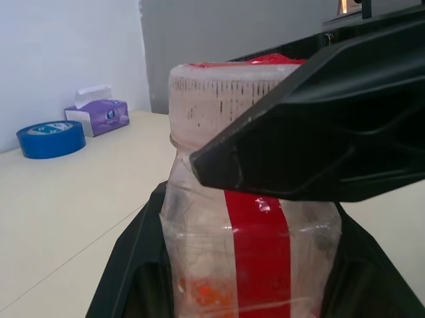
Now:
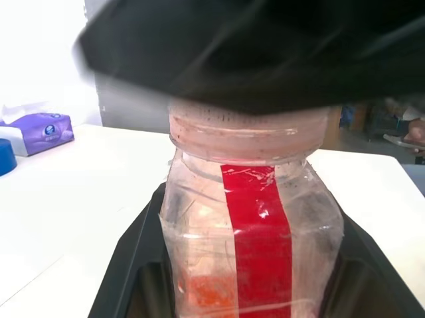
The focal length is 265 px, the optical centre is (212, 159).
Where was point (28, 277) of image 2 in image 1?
[109, 227]
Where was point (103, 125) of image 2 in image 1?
[152, 111]
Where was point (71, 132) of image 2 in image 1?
[127, 117]
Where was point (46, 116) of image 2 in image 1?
[108, 103]
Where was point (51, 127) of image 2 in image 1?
[112, 112]
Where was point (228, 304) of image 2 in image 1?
moved
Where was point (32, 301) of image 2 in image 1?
[115, 242]
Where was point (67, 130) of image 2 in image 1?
[124, 114]
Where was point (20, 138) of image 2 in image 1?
[88, 121]
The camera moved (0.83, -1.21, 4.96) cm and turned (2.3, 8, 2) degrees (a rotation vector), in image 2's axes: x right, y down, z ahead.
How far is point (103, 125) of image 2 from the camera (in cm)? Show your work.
Same point in image 1: (152, 111)
Lens distortion: small
Corrected for the turn = (152, 111) rotated by (-2.3, -8, -2) degrees = (111, 123)
Shift in x = 111 - 103 = 8 px, too small to triangulate
Estimated depth ~ 84.6 cm
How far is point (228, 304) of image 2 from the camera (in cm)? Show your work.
Same point in image 1: it moved, so can't triangulate
Estimated depth ~ 6.1 cm
